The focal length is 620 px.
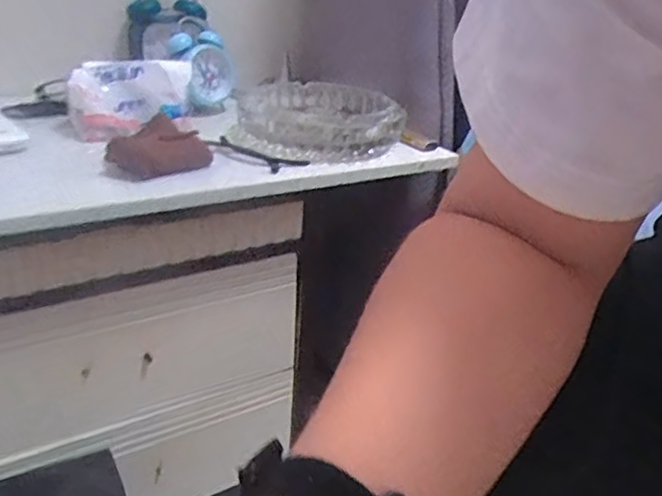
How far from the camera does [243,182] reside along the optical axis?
1.937 feet

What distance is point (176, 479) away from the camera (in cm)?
74.0

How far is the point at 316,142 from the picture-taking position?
2.095 ft

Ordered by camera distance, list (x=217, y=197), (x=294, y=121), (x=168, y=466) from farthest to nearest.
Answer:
(x=168, y=466), (x=294, y=121), (x=217, y=197)

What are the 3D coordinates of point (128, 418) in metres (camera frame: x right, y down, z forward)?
(-0.219, 0.185, 0.674)

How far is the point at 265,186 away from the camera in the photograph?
0.604 meters

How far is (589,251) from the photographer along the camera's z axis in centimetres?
30.5

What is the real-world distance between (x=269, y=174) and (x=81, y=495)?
34.8cm

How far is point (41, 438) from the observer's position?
0.624 metres

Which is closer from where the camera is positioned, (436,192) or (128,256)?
(128,256)

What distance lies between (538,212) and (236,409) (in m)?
0.543

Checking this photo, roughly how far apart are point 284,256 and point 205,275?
93 mm

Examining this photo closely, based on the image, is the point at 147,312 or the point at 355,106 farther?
the point at 355,106

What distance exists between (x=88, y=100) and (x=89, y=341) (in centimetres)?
24.4

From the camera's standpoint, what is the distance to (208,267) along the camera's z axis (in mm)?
655

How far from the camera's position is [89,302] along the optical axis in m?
0.589

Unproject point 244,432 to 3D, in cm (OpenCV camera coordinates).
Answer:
(-10.7, 22.9, 77.3)

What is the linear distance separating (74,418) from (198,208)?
26.1 centimetres

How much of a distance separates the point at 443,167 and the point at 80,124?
0.406m

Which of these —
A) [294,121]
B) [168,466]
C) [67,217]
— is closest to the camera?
[67,217]

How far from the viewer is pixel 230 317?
0.698 metres

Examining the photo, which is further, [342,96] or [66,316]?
[342,96]

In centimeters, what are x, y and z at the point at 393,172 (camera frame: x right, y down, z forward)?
(7.0, -8.5, 70.0)
